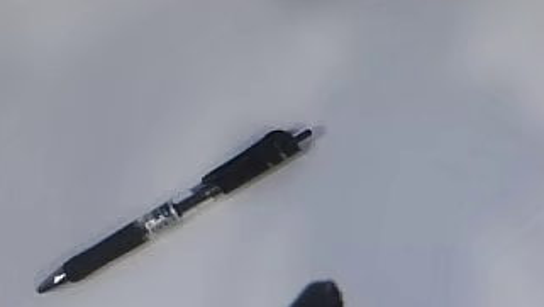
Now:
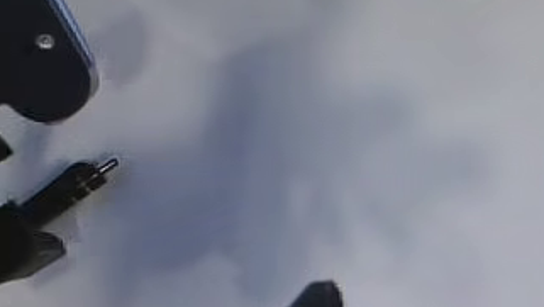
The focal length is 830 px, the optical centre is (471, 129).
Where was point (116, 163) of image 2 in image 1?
[309, 133]
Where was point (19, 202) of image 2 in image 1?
[222, 162]
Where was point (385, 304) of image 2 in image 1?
out of view
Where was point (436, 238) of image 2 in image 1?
out of view
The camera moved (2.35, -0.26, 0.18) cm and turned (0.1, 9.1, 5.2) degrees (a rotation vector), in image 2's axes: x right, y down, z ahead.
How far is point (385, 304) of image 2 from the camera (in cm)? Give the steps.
Same point in image 1: out of view, so can't triangulate
Estimated depth ≈ 39.8 cm
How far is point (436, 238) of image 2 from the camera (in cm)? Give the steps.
Same point in image 1: out of view, so can't triangulate
Estimated depth ≈ 40.8 cm
